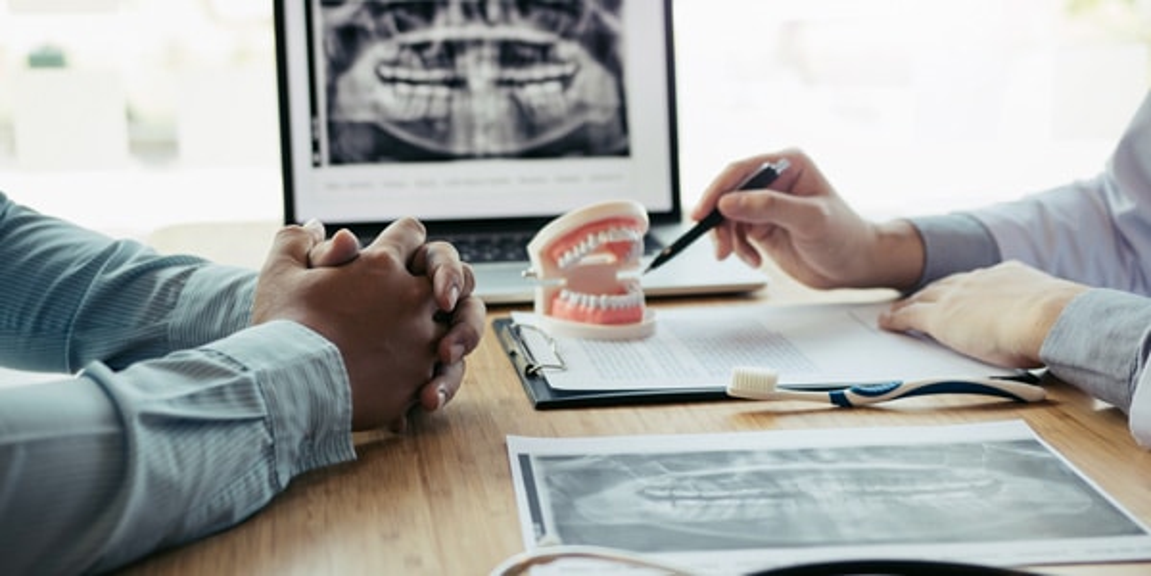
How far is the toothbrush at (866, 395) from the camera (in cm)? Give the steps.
Edges: (728, 383), (1045, 399)
Physical span across the view ≈ 22.2 cm
Apparent span = √((1045 - 728)² + (399 - 383)²) = 317 px
Focal length ≈ 1380 px
Depth = focal length · physical span / apparent span = 1380 · 22.2 / 317 = 96.6 cm
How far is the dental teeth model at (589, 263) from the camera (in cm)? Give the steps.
Edges: (601, 202), (601, 340)
Physical span across the view ≈ 11.7 cm
Apparent span = 340 - 202 = 138 px
Depth = focal length · physical span / apparent span = 1380 · 11.7 / 138 = 117.0 cm
